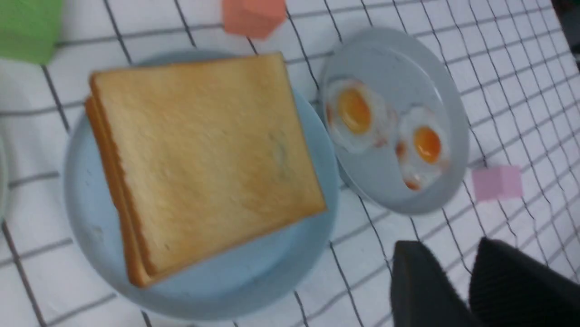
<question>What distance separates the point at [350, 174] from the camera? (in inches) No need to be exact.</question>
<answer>Approximately 14in</answer>
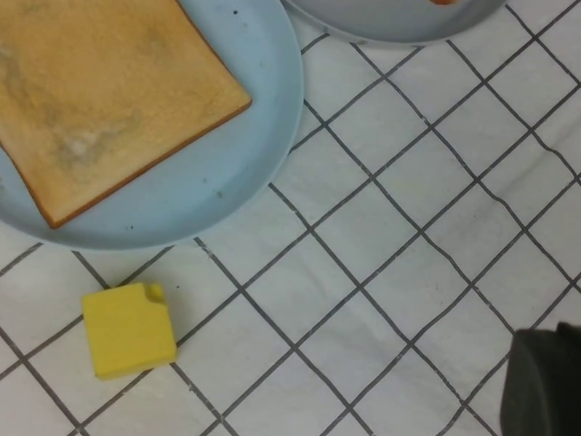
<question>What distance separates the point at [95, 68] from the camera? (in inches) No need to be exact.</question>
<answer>Approximately 13in</answer>
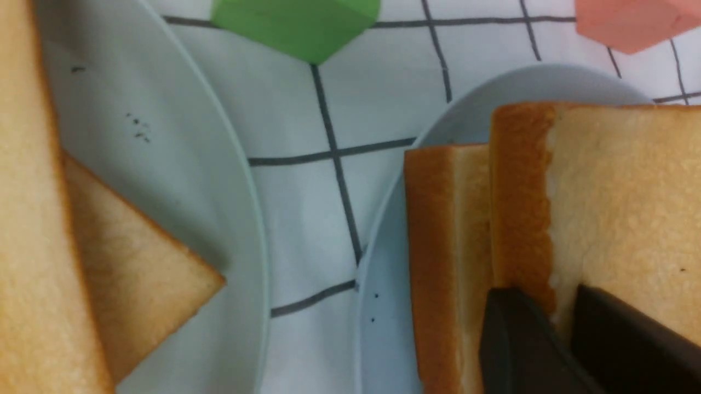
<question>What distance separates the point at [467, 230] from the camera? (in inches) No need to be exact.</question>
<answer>Approximately 5in</answer>
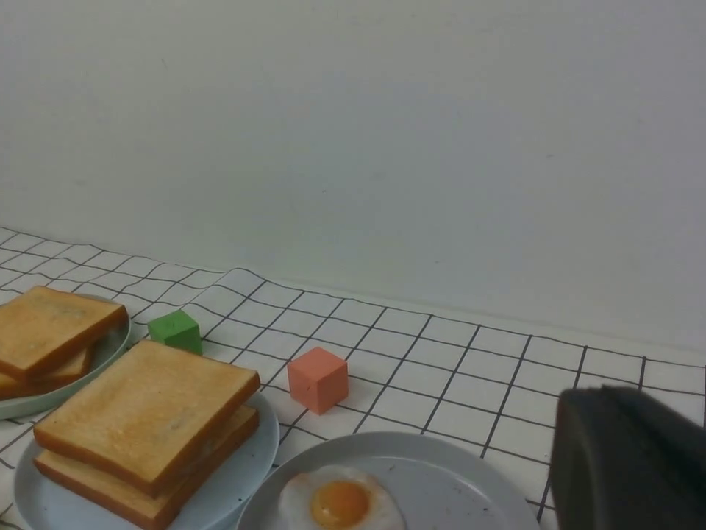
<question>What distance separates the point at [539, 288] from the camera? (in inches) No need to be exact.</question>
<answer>Approximately 24in</answer>
